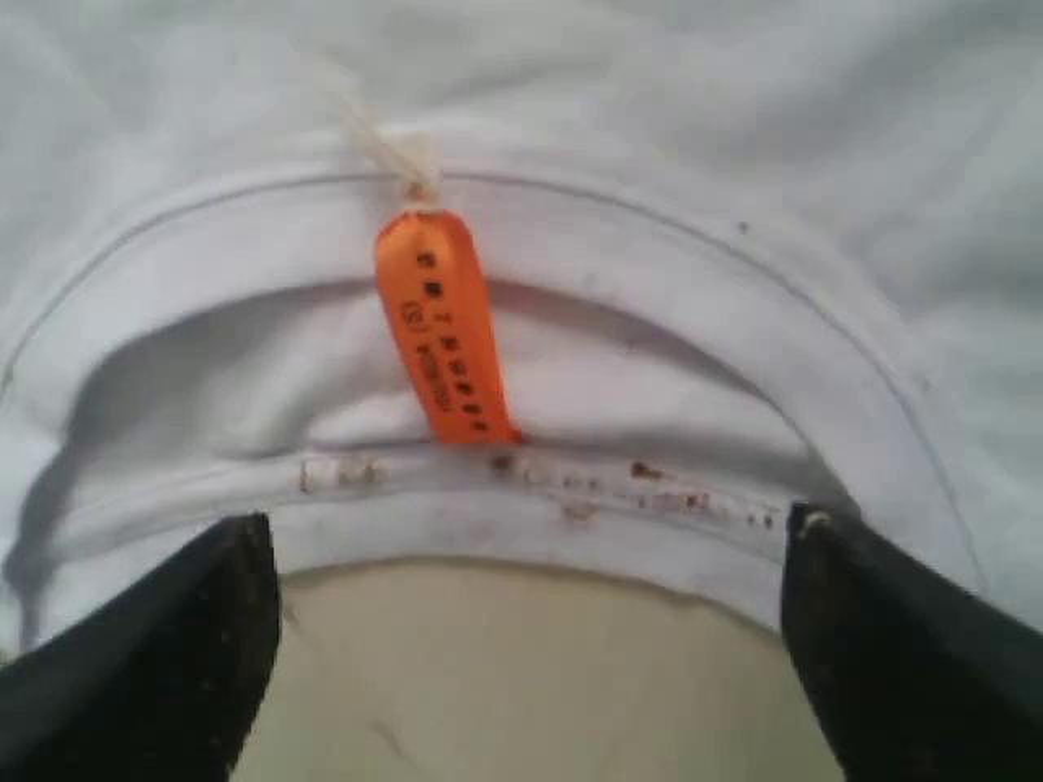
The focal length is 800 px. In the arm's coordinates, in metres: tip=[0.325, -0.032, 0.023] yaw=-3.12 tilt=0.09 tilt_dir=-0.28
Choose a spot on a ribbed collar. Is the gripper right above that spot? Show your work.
Ribbed collar: at (652, 261)
Where the gripper would land: (544, 454)
Offset right in the image ≈ 0.019 m
Offset up in the image ≈ 0.039 m
Image right, in the arm's axes = (cos(yaw), sin(yaw)) = (cos(-3.12), sin(-3.12)) = (-1.000, -0.022)
Image up, in the arm's axes = (-sin(yaw), cos(yaw)) = (0.022, -1.000)
Move = offset right · image right + offset up · image up = 0.019 · (-1.000, -0.022) + 0.039 · (0.022, -1.000) = (-0.018, -0.039) m
Goal = tip + move = (0.325, -0.032) + (-0.018, -0.039) = (0.307, -0.071) m
Length of the move = √((-0.018)² + (-0.039)²) = 0.043 m
Lined up (within 0.02 m)? 0.043 ≥ 0.02, so no
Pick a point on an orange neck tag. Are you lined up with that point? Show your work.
Orange neck tag: at (442, 342)
Where the gripper would land: (544, 454)
Offset right in the image ≈ -0.017 m
Offset up in the image ≈ 0.026 m
Image right, in the arm's axes = (cos(yaw), sin(yaw)) = (cos(-3.12), sin(-3.12)) = (-1.000, -0.022)
Image up, in the arm's axes = (-sin(yaw), cos(yaw)) = (0.022, -1.000)
Move = offset right · image right + offset up · image up = -0.017 · (-1.000, -0.022) + 0.026 · (0.022, -1.000) = (0.018, -0.026) m
Goal = tip + move = (0.325, -0.032) + (0.018, -0.026) = (0.343, -0.058) m
Length of the move = √(0.018² + (-0.026)²) = 0.032 m
Lined up (within 0.02 m)? 0.032 ≥ 0.02, so no
